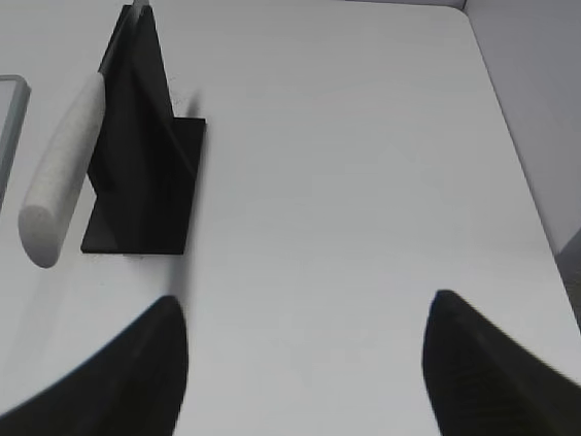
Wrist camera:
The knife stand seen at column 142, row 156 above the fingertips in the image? yes
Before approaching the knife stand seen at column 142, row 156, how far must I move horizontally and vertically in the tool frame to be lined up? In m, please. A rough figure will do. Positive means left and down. [0.12, 0.03]
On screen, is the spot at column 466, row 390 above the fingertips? no
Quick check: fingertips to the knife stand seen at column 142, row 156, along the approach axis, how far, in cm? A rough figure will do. 27
